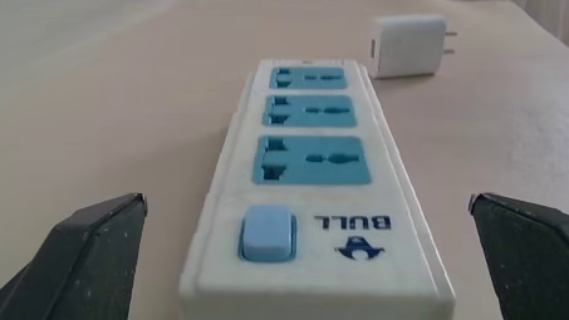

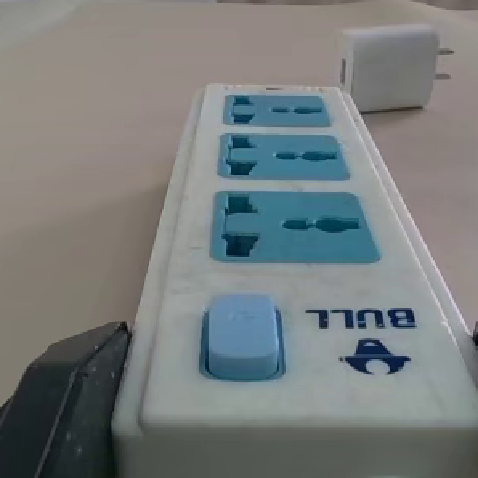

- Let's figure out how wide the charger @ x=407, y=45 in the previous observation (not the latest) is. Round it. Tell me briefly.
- I'd estimate 5 cm.
